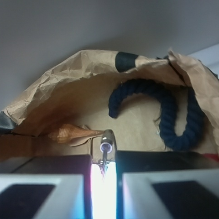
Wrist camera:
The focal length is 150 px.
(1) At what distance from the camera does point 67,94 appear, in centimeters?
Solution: approximately 19.3 cm
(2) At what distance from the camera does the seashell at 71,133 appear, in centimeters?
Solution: approximately 20.5 cm
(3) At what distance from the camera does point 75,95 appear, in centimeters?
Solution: approximately 20.7 cm
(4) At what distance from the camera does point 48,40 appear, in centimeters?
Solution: approximately 14.8 cm
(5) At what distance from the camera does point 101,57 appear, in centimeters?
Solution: approximately 13.0 cm
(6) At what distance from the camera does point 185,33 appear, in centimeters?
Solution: approximately 17.9 cm
